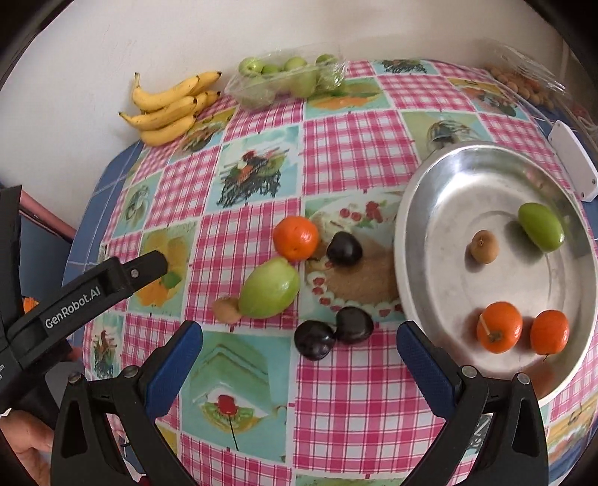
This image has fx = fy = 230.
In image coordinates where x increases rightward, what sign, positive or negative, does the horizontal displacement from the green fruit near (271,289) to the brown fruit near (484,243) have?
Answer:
positive
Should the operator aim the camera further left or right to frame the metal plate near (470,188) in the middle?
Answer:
right
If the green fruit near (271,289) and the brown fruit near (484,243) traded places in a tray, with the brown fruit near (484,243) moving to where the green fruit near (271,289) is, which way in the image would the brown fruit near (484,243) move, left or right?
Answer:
left
